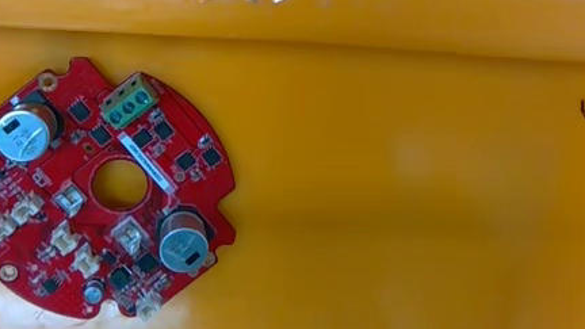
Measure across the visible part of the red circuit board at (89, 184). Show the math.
Physical size ≈ 9.2 cm
Edges: (16, 93), (176, 293)
Size in pixels = √((176 − 16)² + (293 − 93)²) = 256 px
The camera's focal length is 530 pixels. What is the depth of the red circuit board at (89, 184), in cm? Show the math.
Depth = focal length × physical size / size in pixels = 530 × 9.2 / 256 = 19.0 cm
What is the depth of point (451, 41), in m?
0.116
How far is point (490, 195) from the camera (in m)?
0.200
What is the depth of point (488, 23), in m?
0.114
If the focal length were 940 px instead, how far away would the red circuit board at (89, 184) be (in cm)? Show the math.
Depth = focal length × physical size / size in pixels = 940 × 9.2 / 256 = 33.8 cm
